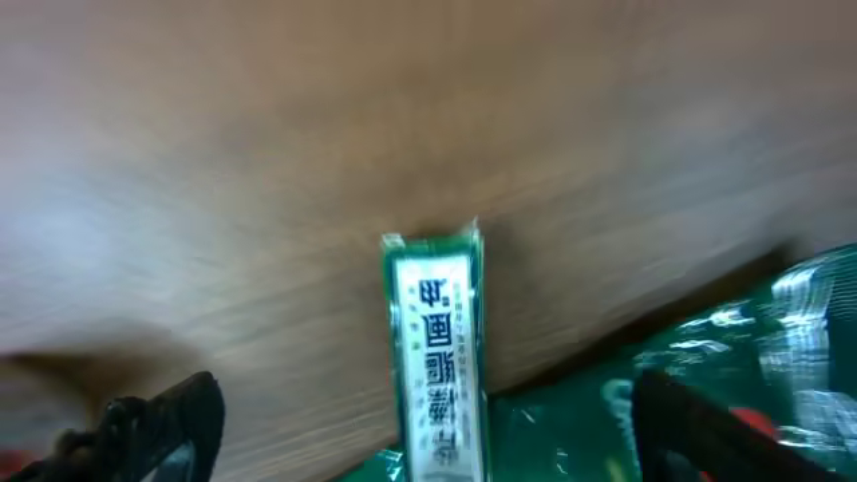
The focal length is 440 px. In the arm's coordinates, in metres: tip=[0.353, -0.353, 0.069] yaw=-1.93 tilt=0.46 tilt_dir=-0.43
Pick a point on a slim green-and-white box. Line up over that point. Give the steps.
Slim green-and-white box: pixel (431, 334)
Going straight down, the gripper lands at: (421, 350)
Gap right in the image ≈ 0.003 m
Gap up in the image ≈ 0.006 m
Image right, in the arm's axes = (cos(yaw), sin(yaw)) = (cos(-1.93), sin(-1.93)) = (-0.352, -0.936)
Image up, in the arm's axes = (-sin(yaw), cos(yaw)) = (0.936, -0.352)
Move = gap right · image right + gap up · image up = 0.003 · (-0.352, -0.936) + 0.006 · (0.936, -0.352) = (0.005, -0.005) m
Goal = tip + move = (0.353, -0.353) + (0.005, -0.005) = (0.358, -0.358) m
Distance to move = √(0.005² + (-0.005)²) = 0.007 m
Lined up already (within 0.02 m)? 0.007 < 0.02, so yes
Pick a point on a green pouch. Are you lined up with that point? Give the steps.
Green pouch: pixel (750, 362)
Going straight down, the gripper lands at: (421, 350)
Gap right in the image ≈ 0.129 m
Gap up in the image ≈ -0.011 m
Image right, in the arm's axes = (cos(yaw), sin(yaw)) = (cos(-1.93), sin(-1.93)) = (-0.352, -0.936)
Image up, in the arm's axes = (-sin(yaw), cos(yaw)) = (0.936, -0.352)
Move = gap right · image right + gap up · image up = 0.129 · (-0.352, -0.936) + (-0.011) · (0.936, -0.352) = (-0.056, -0.117) m
Goal = tip + move = (0.353, -0.353) + (-0.056, -0.117) = (0.297, -0.470) m
Distance to move = √((-0.056)² + (-0.117)²) = 0.130 m
Lined up (within 0.02 m)? 0.130 ≥ 0.02, so no
